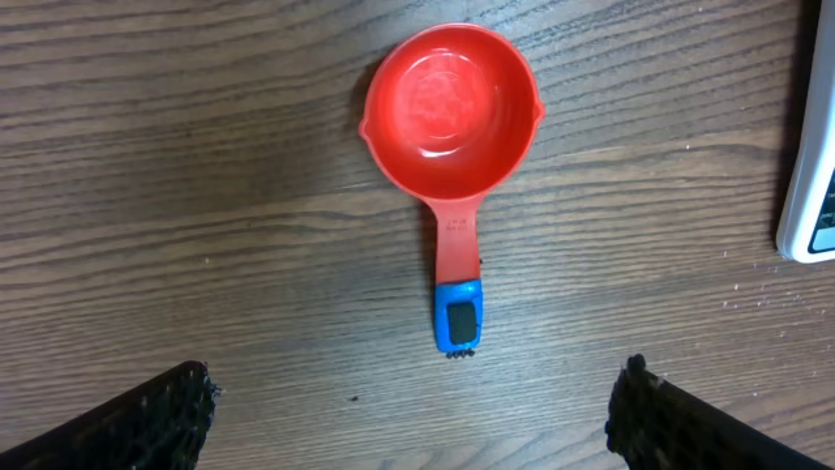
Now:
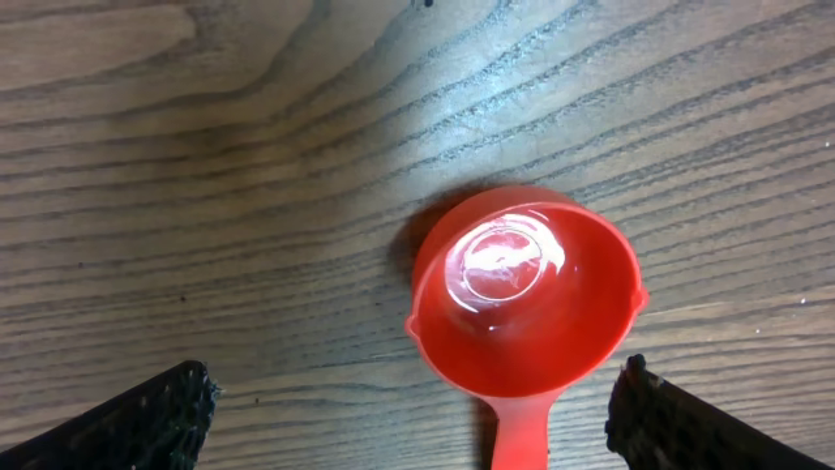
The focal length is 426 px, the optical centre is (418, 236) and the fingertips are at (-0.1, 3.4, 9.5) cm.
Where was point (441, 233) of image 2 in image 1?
[389, 64]
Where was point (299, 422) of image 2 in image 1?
[284, 246]
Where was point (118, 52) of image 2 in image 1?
out of view
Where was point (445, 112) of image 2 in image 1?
out of view
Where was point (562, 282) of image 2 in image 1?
[485, 102]
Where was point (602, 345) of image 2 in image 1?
[515, 150]
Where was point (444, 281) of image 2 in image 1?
[392, 96]
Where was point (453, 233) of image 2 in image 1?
[398, 57]
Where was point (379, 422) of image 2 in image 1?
[348, 247]
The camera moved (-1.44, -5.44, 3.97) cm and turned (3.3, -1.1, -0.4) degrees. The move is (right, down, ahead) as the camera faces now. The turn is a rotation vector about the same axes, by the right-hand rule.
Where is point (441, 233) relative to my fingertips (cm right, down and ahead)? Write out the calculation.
Match in image 1: (389, 64)
Lens distortion: small
With the camera's turn undone = (389, 64) rotated by (-3.3, 1.1, 0.4) degrees = (399, 92)
Disparity in y = 92 - 233 = -141 px
Pixels from centre = 92 - 236 = -144 px
Depth = (focal length * move down - pixels from centre * move ahead) / disparity = (426 * (-5.44) - (-144) * 3.97) / (-141) = (-2317.44 - (-571.68)) / (-141) = -1745.76 / (-141) = 12.4 cm
Right of the camera = (x - centre x) * depth / focal length = (441 - 418) * 12.4 / 426 = 0.7 cm
Down from the camera = (y - centre y) * depth / focal length = (233 - 236) * 12.4 / 426 = -0.1 cm
Offset = (right, down, depth) - fingertips = (0.7, -0.1, 12.4) - (-0.1, 3.4, 9.5) = (0.8, -3.5, 2.9) cm
Between the fingers? no
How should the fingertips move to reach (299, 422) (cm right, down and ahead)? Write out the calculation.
Match in image 1: (284, 246)
Lens distortion: small
With the camera's turn undone = (284, 246) rotated by (-3.3, 1.1, 0.4) degrees = (292, 270)
Disparity in y = 270 - 422 = -152 px
Pixels from centre = 270 - 236 = 34 px
Depth = (focal length * move down - pixels from centre * move ahead) / disparity = (426 * (-5.44) - 34 * 3.97) / (-152) = (-2317.44 - 134.98) / (-152) = -2452.42 / (-152) = 16.1 cm
Right of the camera = (x - centre x) * depth / focal length = (299 - 418) * 16.1 / 426 = -4.5 cm
Down from the camera = (y - centre y) * depth / focal length = (422 - 236) * 16.1 / 426 = 7.0 cm
Offset = (right, down, depth) - fingertips = (-4.5, 7.0, 16.1) - (-0.1, 3.4, 9.5) = (-4.4, 3.6, 6.6) cm
Between the fingers? no
